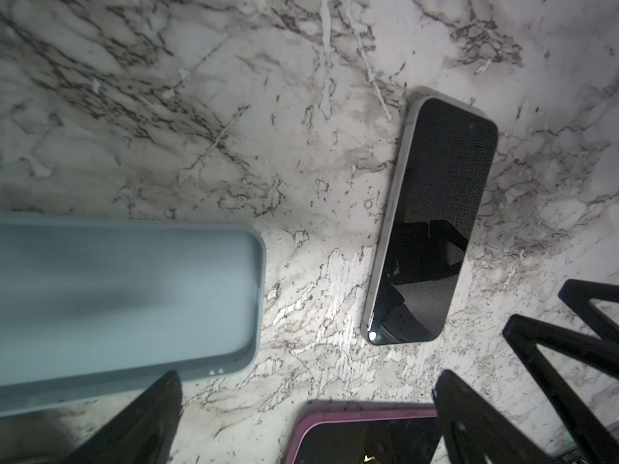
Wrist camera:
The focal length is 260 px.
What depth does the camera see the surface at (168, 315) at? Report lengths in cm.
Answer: 12.2 centimeters
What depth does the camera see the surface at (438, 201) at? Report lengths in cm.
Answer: 16.6 centimeters
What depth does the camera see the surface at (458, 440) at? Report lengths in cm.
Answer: 7.0 centimeters
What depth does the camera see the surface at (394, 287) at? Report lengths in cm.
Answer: 16.8 centimeters
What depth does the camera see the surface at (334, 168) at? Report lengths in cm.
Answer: 14.4 centimeters
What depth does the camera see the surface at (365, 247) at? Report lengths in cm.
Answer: 16.3 centimeters
